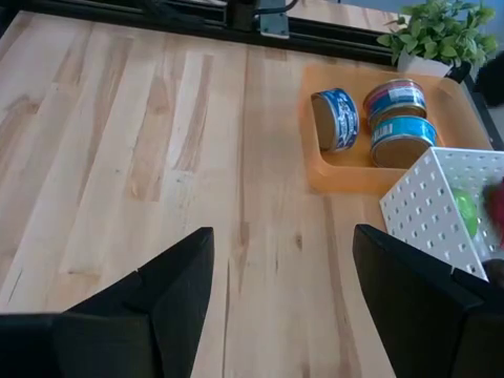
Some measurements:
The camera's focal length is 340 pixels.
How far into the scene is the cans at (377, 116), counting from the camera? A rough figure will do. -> 479 mm
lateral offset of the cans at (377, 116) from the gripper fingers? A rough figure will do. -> right 155 mm
